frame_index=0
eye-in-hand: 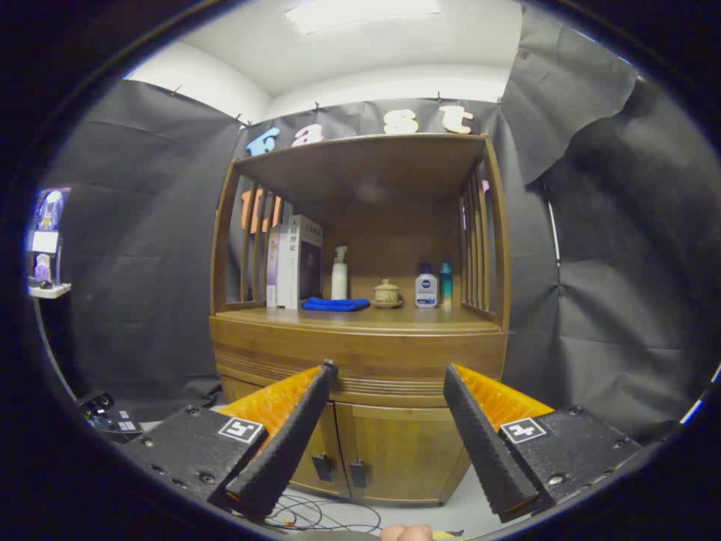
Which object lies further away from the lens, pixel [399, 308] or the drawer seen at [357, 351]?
pixel [399, 308]
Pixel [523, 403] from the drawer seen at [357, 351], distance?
about 30.0 centimeters
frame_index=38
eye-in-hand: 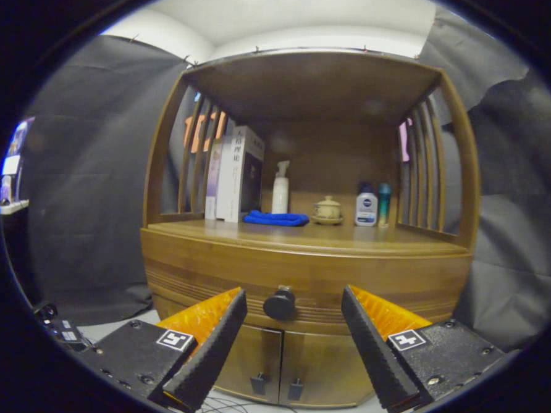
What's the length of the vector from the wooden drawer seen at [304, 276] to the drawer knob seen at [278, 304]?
about 5.4 centimeters
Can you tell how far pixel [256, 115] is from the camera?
about 57.8 centimeters
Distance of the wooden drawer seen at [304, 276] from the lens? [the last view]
about 23.3 centimeters
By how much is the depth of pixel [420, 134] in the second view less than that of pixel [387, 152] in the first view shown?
9.5 centimeters
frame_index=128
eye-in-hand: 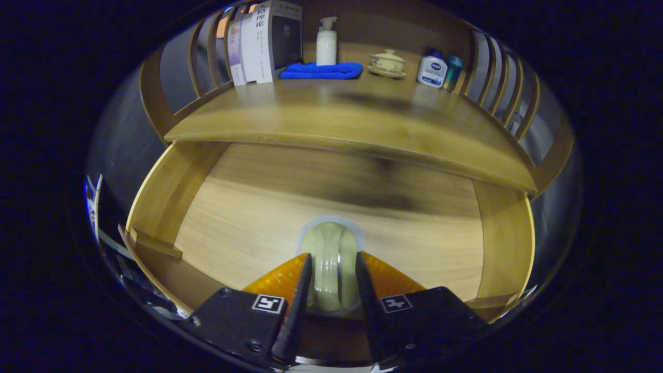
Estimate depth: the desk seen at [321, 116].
about 12.9 centimeters
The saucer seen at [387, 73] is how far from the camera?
about 24.6 centimeters
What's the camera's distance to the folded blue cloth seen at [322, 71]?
about 21.8 centimeters
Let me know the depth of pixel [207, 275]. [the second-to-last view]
about 26.8 centimeters
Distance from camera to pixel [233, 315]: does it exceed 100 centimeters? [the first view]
no
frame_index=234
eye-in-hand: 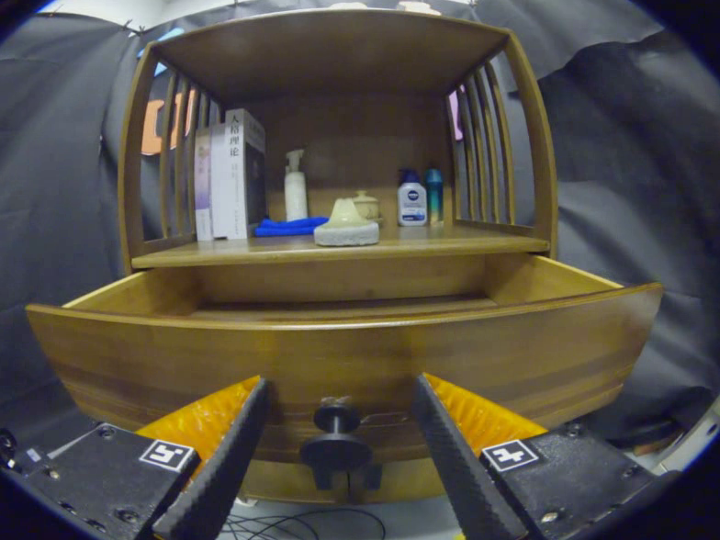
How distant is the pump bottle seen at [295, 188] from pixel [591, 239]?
about 86.6 centimeters
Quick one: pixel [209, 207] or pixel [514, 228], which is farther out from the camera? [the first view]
pixel [209, 207]
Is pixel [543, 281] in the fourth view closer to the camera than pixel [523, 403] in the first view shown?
no
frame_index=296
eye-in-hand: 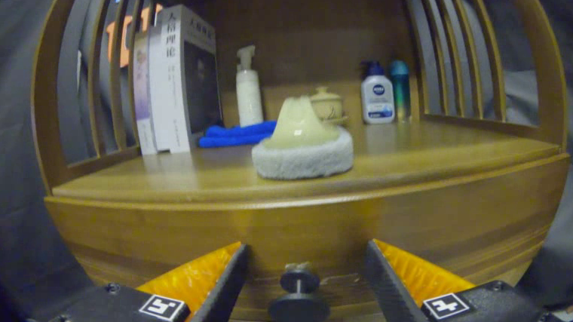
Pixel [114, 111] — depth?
about 29.5 centimeters
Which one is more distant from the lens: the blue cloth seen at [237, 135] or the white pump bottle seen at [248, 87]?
the white pump bottle
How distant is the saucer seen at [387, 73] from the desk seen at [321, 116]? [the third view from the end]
about 25.9 centimeters
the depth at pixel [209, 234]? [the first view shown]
about 120.9 centimeters
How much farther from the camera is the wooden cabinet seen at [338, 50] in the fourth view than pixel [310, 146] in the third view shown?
25.0 centimeters
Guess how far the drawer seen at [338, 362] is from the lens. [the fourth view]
about 14.2 centimeters
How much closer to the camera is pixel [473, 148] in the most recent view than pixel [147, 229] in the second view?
13.6 centimeters
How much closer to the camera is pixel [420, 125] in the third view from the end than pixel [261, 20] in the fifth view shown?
30.2 centimeters
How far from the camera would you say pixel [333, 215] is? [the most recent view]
about 13.6 centimeters
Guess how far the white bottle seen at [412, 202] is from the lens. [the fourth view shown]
about 61.7 centimeters
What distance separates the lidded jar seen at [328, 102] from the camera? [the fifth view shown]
about 39.2 centimeters
